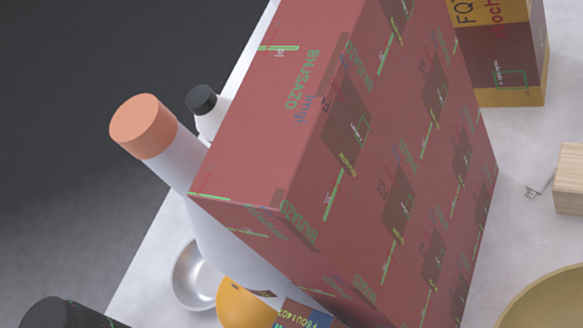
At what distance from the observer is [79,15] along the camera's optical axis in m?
2.386

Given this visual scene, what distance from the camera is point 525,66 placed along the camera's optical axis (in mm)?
499

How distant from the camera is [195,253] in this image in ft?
2.037

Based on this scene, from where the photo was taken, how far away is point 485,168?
1.600ft

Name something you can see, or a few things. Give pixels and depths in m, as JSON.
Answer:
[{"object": "plug", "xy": [540, 181], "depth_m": 0.498}]

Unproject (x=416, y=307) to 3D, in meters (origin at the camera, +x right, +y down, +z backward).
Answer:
(0.082, 0.094, -0.379)

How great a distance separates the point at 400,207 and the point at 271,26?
0.128 m

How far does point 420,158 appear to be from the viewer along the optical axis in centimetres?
35.9

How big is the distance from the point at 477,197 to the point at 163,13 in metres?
1.849

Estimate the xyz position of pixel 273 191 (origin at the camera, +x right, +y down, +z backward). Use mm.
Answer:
(-7, 11, -241)

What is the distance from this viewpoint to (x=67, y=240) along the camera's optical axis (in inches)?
67.49

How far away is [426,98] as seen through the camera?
0.357 meters

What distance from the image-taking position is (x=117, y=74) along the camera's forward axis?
2050 millimetres

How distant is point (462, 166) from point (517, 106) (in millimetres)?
160
